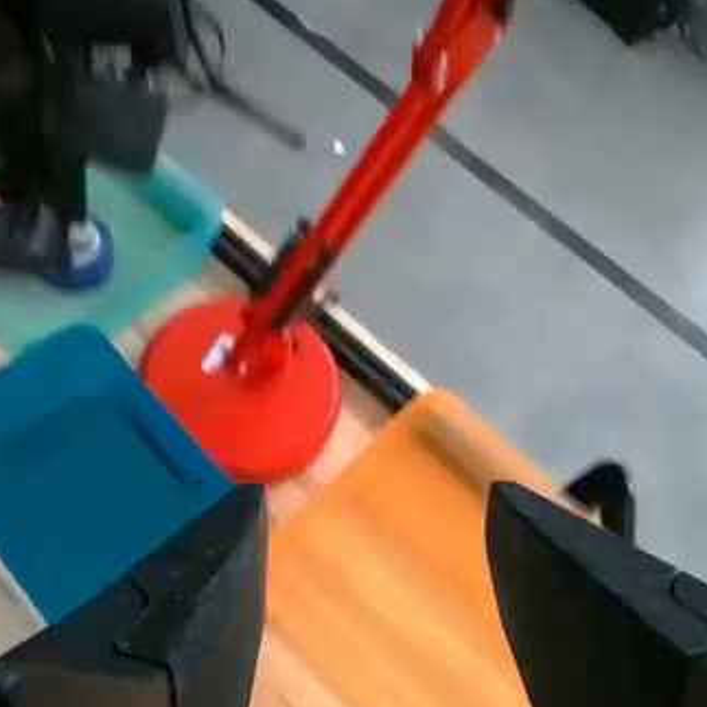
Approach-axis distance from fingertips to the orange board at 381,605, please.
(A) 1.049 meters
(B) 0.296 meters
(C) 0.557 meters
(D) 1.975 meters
(B)
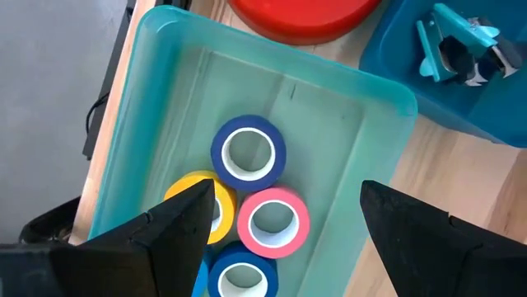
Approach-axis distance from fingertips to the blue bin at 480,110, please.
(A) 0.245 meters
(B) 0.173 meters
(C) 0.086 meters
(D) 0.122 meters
(D)
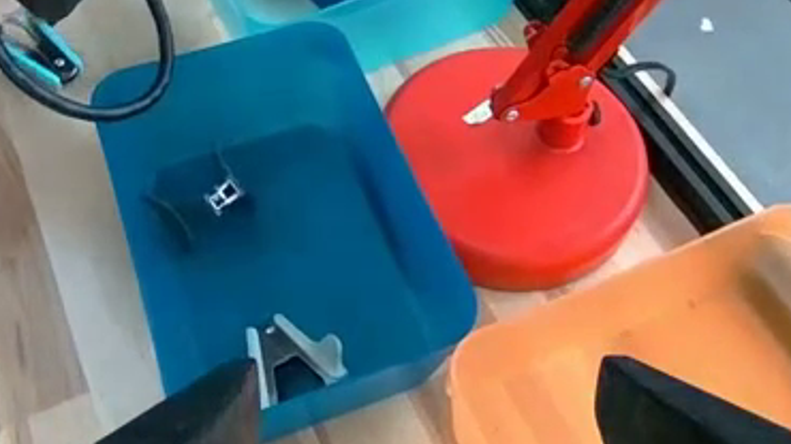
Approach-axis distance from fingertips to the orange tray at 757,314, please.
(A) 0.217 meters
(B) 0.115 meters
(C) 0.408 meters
(A)
